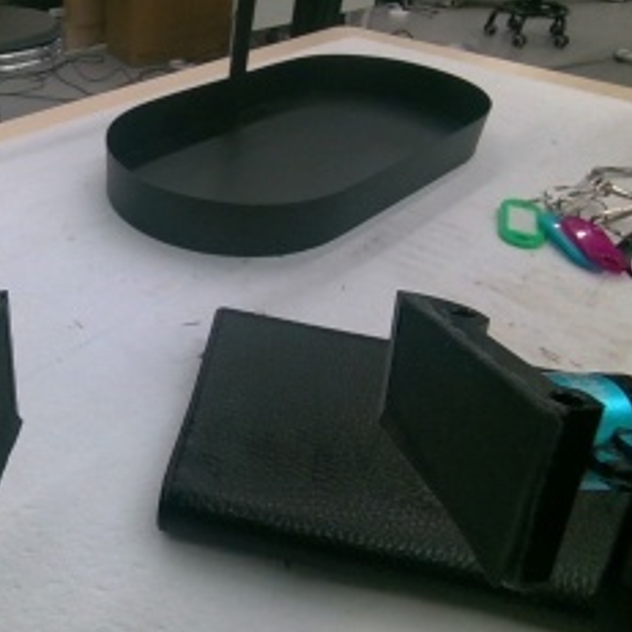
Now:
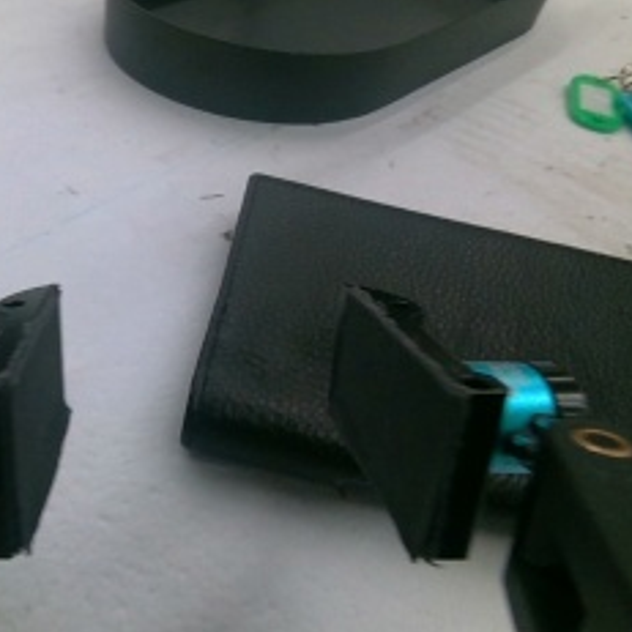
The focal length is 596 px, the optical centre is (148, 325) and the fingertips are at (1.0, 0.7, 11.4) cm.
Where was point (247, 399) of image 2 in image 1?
[205, 491]
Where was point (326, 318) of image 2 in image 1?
[272, 424]
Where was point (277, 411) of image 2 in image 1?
[228, 500]
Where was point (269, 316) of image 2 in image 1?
[226, 424]
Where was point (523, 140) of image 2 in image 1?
[458, 259]
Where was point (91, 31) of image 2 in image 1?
[96, 185]
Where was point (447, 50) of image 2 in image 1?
[398, 183]
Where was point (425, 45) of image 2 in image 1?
[379, 179]
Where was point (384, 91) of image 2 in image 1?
[341, 222]
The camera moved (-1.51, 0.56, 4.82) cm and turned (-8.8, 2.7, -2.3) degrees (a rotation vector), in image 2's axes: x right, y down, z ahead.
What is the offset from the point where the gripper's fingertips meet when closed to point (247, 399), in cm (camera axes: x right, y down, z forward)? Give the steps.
Match in image 1: (205, 491)
Lens distortion: small
With the camera's turn undone = (205, 491) rotated by (8.8, -2.7, 2.3) degrees = (171, 397)
Parallax in x = 171 - 247 = -76 px
Pixels from centre = 171 - 148 = 23 px
Depth = (focal length · move right - pixels from centre · move ahead) / parallax = (596 · (-1.51) - 23 · 4.82) / (-76) = (-899.96 - 110.86) / (-76) = -1010.82 / (-76) = 13.3 cm
Right of the camera = (x - centre x) · depth / focal length = (247 - 148) · 13.3 / 596 = 2.2 cm
Down from the camera = (y - centre y) · depth / focal length = (399 - 325) · 13.3 / 596 = 1.7 cm
Offset = (right, down, depth) - fingertips = (2.2, 1.7, 13.3) - (1.0, 0.7, 11.4) = (1.2, 1.0, 1.9) cm
Would the fingertips close on that exact spot? no
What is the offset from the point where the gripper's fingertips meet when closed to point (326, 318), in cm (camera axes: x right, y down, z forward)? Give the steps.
Match in image 1: (272, 424)
Lens distortion: small
With the camera's turn undone = (272, 424) rotated by (8.8, -2.7, 2.3) degrees = (239, 335)
Parallax in x = 239 - 326 = -87 px
Pixels from centre = 239 - 148 = 91 px
Depth = (focal length · move right - pixels from centre · move ahead) / parallax = (596 · (-1.51) - 91 · 4.82) / (-87) = (-899.96 - 438.62) / (-87) = -1338.58 / (-87) = 15.4 cm
Right of the camera = (x - centre x) · depth / focal length = (326 - 148) · 15.4 / 596 = 4.6 cm
Down from the camera = (y - centre y) · depth / focal length = (318 - 325) · 15.4 / 596 = -0.2 cm
Offset = (right, down, depth) - fingertips = (4.6, -0.2, 15.4) - (1.0, 0.7, 11.4) = (3.6, -0.9, 4.0) cm
Would the fingertips close on that exact spot? no
